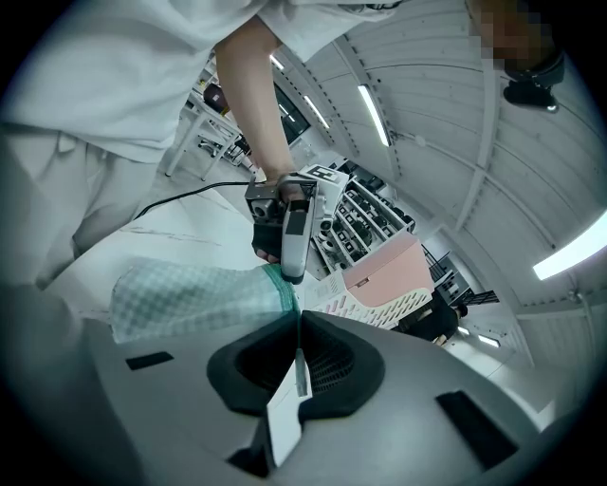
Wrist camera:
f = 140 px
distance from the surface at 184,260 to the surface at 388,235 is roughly 302.6 centimetres
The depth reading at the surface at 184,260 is 18.7 centimetres.
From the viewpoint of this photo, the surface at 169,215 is 20.2 centimetres away.
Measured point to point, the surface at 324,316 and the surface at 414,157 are 339.9 centimetres apart.
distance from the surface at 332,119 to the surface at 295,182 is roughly 492.2 centimetres
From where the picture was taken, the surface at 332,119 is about 347.2 centimetres away.
